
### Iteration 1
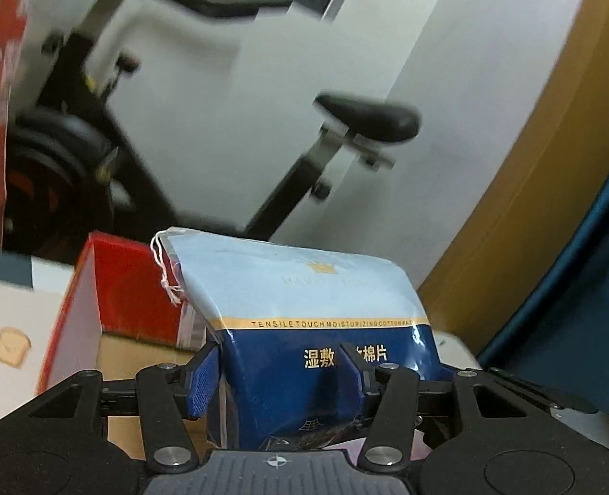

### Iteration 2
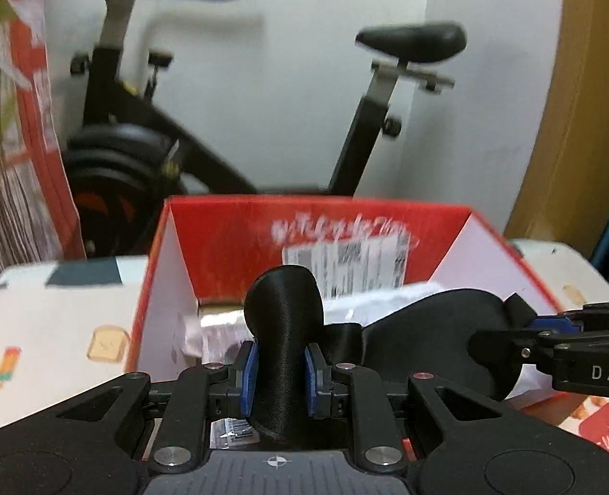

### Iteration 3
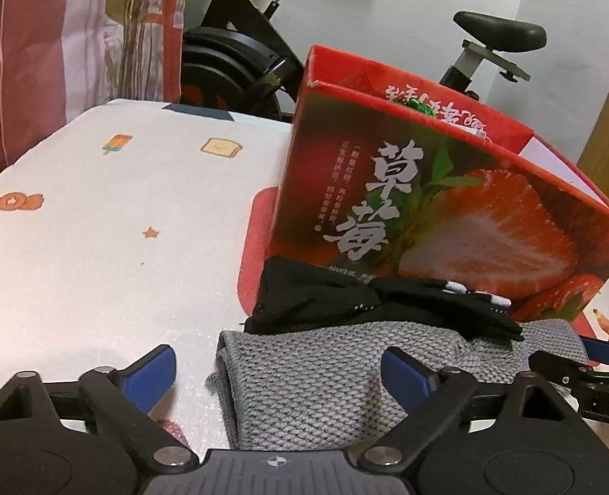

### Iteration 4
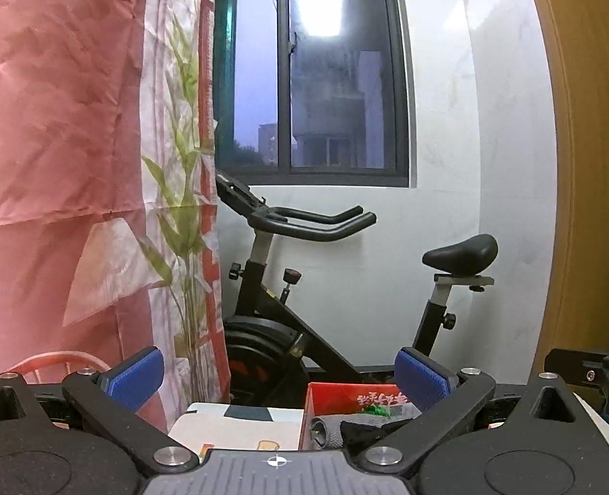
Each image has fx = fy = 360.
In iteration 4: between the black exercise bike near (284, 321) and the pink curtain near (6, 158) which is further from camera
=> Comparing how far the black exercise bike near (284, 321) and the pink curtain near (6, 158) are from the camera, the farther is the black exercise bike.
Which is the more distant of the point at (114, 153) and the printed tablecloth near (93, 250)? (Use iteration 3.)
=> Comparing how far the point at (114, 153) and the printed tablecloth near (93, 250) are from the camera, the farther is the point at (114, 153).
